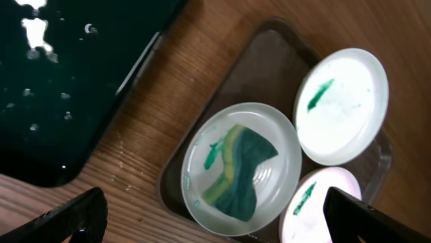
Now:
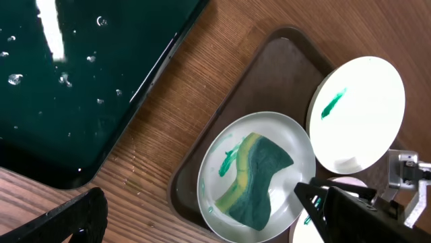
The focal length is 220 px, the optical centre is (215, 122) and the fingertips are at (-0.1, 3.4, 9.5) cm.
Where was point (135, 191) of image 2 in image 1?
[123, 187]
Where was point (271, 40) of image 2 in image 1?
[258, 32]
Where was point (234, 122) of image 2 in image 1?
[217, 114]
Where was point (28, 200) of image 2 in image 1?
[11, 199]
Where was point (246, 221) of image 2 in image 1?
[233, 213]
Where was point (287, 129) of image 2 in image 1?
[272, 120]
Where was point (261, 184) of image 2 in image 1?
[246, 175]
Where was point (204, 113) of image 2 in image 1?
[192, 107]
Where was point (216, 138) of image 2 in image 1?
[200, 130]
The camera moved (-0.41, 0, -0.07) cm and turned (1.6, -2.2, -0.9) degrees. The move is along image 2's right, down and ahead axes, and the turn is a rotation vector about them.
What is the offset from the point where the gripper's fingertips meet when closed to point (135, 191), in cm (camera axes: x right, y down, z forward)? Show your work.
Same point in image 1: (123, 187)
Lens distortion: small
Corrected for the turn = (123, 187) rotated by (-1.6, 2.2, 0.9) degrees = (131, 191)
Shift in x = 131 - 135 = -4 px, too small to triangulate
Estimated depth ~ 25.8 cm
Right of the camera ~ -9.6 cm
Down from the camera ~ 8.2 cm
From the fingertips = (right, down, depth) - fingertips = (-9.6, 8.2, 25.8) - (-0.1, 3.4, 9.5) = (-9.5, 4.8, 16.3) cm
Would closing now pinch that exact spot? no
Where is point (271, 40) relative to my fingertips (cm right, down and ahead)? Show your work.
Same point in image 1: (258, 32)
Lens distortion: small
Corrected for the turn = (258, 32) rotated by (-1.6, 2.2, 0.9) degrees = (268, 39)
Shift in x = 268 - 271 = -3 px, too small to triangulate
Estimated depth ~ 29.9 cm
Right of the camera = (x - centre x) * depth / focal length = (271 - 215) * 29.9 / 220 = 7.6 cm
Down from the camera = (y - centre y) * depth / focal length = (40 - 122) * 29.9 / 220 = -11.1 cm
From the fingertips = (right, down, depth) - fingertips = (7.6, -11.1, 29.9) - (-0.1, 3.4, 9.5) = (7.7, -14.5, 20.4) cm
Would closing now pinch that exact spot? no
